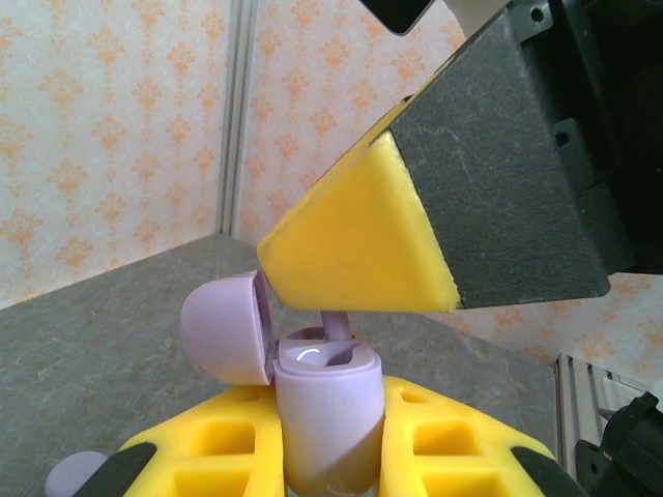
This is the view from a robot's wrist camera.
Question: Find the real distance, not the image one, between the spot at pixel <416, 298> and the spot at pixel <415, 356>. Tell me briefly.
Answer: roughly 576 mm

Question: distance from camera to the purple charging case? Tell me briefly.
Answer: Depth: 66 mm.

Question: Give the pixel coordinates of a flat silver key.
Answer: No flat silver key in view, so I can't say.

